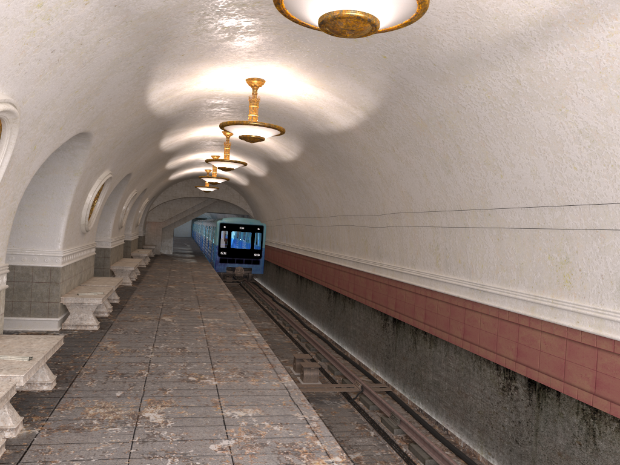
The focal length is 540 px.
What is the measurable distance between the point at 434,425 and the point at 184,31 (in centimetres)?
638

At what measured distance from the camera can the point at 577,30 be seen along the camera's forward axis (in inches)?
158

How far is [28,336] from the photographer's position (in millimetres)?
5526

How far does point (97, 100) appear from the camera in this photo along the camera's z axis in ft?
20.1

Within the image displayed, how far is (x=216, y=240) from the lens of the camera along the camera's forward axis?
23119 millimetres

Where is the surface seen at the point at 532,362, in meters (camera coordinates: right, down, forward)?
(2.45, 1.43, 5.91)

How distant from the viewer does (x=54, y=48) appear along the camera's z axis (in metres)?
4.18

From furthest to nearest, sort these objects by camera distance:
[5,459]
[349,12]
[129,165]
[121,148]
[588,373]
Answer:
[129,165] → [121,148] → [588,373] → [5,459] → [349,12]

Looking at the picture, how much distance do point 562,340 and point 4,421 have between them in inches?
203

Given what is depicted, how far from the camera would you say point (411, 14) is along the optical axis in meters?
3.51

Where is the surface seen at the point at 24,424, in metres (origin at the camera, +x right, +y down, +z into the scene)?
(-2.39, 1.61, 4.50)

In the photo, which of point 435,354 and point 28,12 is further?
point 435,354

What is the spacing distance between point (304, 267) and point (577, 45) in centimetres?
1310

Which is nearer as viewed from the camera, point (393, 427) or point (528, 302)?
point (528, 302)

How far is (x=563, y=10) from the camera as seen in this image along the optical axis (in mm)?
3953

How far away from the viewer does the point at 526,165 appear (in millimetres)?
5618

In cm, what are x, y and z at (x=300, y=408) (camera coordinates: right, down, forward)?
(-9, 175, 533)

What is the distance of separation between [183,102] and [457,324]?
5.61 m

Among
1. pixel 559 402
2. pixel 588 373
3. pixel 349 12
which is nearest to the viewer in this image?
pixel 349 12

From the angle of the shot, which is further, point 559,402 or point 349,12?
point 559,402

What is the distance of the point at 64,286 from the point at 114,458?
17.2ft

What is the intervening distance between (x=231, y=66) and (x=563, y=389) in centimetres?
568

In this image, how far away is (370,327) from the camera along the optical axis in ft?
36.6
